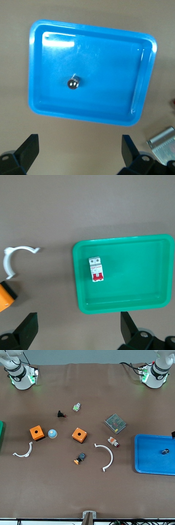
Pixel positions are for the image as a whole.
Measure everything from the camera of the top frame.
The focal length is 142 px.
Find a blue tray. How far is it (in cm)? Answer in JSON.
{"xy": [91, 30], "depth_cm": 35.6}
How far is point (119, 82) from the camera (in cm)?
42.0
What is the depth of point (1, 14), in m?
0.38
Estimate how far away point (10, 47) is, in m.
0.40
